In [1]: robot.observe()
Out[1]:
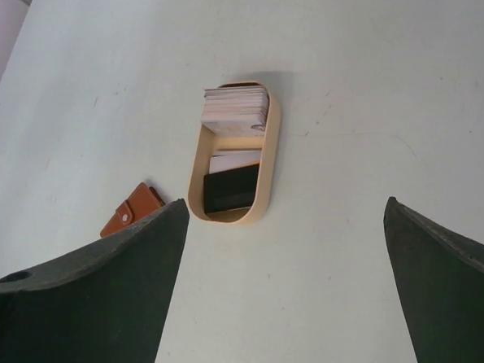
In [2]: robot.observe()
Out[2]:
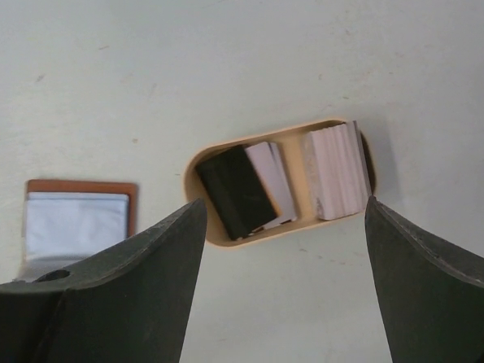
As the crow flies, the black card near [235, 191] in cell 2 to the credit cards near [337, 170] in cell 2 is 0.11 m.
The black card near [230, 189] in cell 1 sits 0.46 m from the camera.
